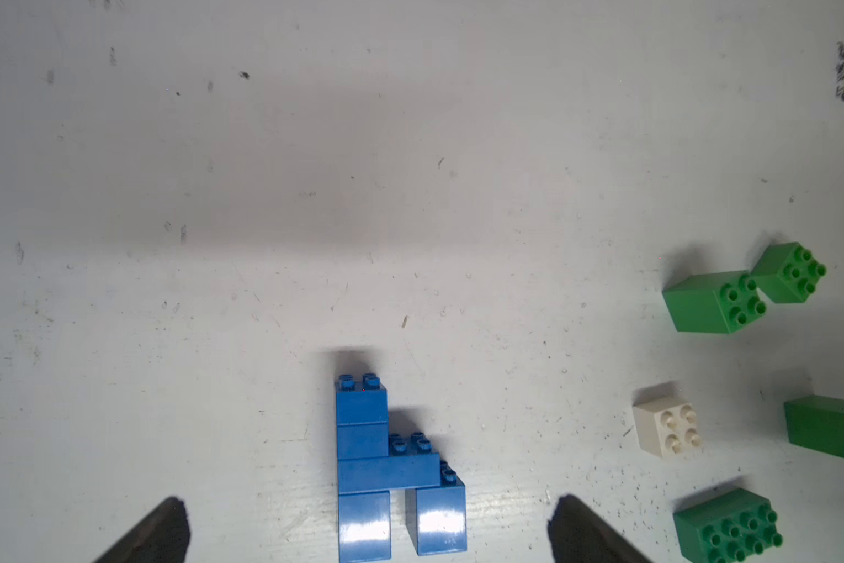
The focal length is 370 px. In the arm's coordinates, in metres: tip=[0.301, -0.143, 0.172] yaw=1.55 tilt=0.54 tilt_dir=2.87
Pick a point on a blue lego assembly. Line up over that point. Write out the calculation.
Blue lego assembly: at (434, 506)
Where the gripper would land: (335, 403)
Gap right in the picture ≈ 0.061 m
Gap up in the picture ≈ -0.060 m
Picture right, in the arm's axes = (cos(yaw), sin(yaw)) = (cos(1.55), sin(1.55)) = (0.021, 1.000)
Picture up, in the arm's axes = (-sin(yaw), cos(yaw)) = (-1.000, 0.021)
Move = gap right × picture right + gap up × picture up = 0.061 × (0.021, 1.000) + (-0.060) × (-1.000, 0.021) = (0.061, 0.060) m
Goal = tip + move = (0.301, -0.143) + (0.061, 0.060) = (0.362, -0.083) m
Distance to move = √(0.061² + 0.060²) = 0.086 m
Lined up before moving (within 0.02 m)? 0.086 ≥ 0.02, so no
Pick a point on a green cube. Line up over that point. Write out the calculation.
Green cube: at (714, 304)
Where the gripper would land: (335, 403)
Gap right in the picture ≈ 0.258 m
Gap up in the picture ≈ 0.057 m
Picture right, in the arm's axes = (cos(yaw), sin(yaw)) = (cos(1.55), sin(1.55)) = (0.021, 1.000)
Picture up, in the arm's axes = (-sin(yaw), cos(yaw)) = (-1.000, 0.021)
Move = gap right × picture right + gap up × picture up = 0.258 × (0.021, 1.000) + 0.057 × (-1.000, 0.021) = (-0.052, 0.259) m
Goal = tip + move = (0.301, -0.143) + (-0.052, 0.259) = (0.249, 0.116) m
Distance to move = √((-0.052)² + 0.259²) = 0.264 m
Lined up before moving (within 0.02 m)? 0.264 ≥ 0.02, so no
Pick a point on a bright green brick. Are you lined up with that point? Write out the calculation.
Bright green brick: at (725, 529)
Where the gripper would land: (335, 403)
Gap right in the picture ≈ 0.281 m
Gap up in the picture ≈ -0.093 m
Picture right, in the arm's axes = (cos(yaw), sin(yaw)) = (cos(1.55), sin(1.55)) = (0.021, 1.000)
Picture up, in the arm's axes = (-sin(yaw), cos(yaw)) = (-1.000, 0.021)
Move = gap right × picture right + gap up × picture up = 0.281 × (0.021, 1.000) + (-0.093) × (-1.000, 0.021) = (0.099, 0.279) m
Goal = tip + move = (0.301, -0.143) + (0.099, 0.279) = (0.400, 0.136) m
Distance to move = √(0.099² + 0.279²) = 0.296 m
Lined up (within 0.02 m)? 0.296 ≥ 0.02, so no
